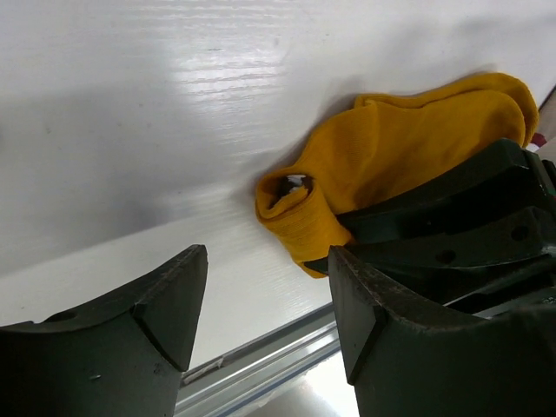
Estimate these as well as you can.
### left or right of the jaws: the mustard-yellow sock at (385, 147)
right

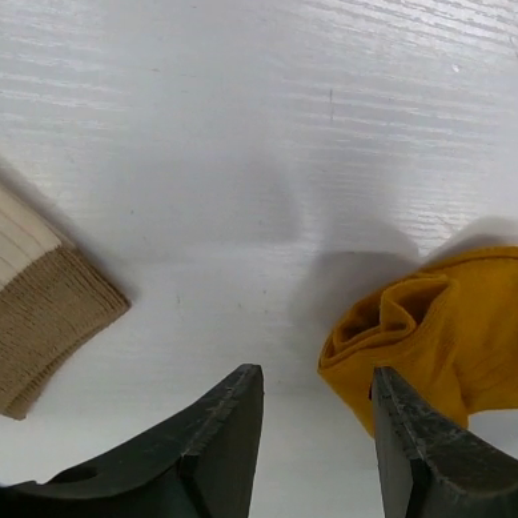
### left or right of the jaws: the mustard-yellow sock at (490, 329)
right

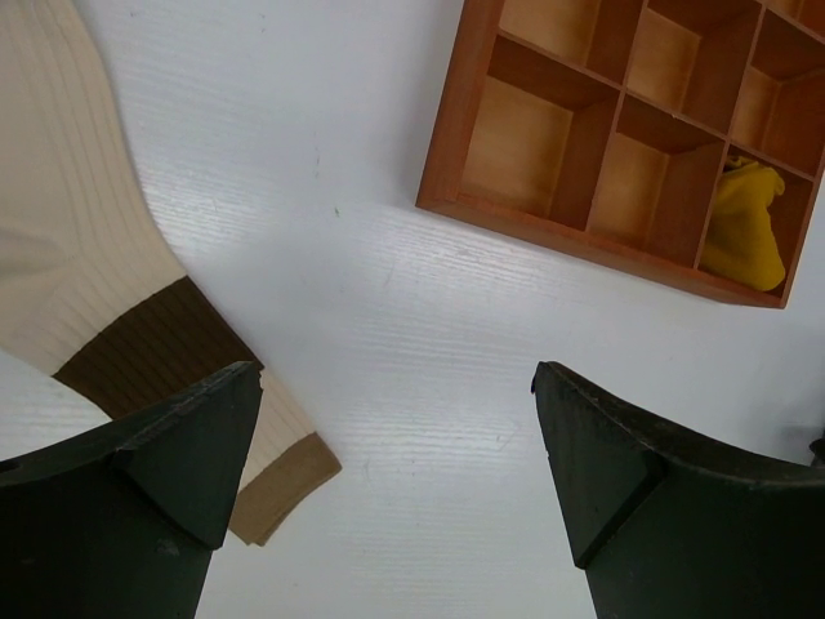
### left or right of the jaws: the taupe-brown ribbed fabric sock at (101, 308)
left

